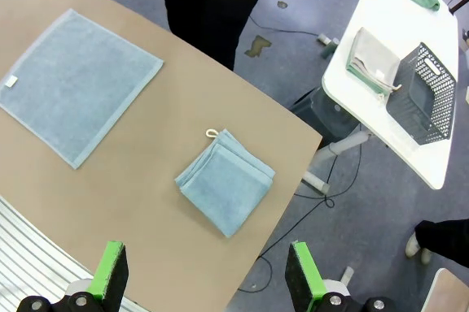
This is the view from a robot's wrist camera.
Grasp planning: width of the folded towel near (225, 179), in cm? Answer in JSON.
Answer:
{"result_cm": 17.2}
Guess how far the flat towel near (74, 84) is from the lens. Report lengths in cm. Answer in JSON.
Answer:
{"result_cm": 66.8}
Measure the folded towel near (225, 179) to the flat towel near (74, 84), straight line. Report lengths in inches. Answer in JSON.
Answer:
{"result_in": 17.4}
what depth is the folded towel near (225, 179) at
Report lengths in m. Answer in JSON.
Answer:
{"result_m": 0.663}
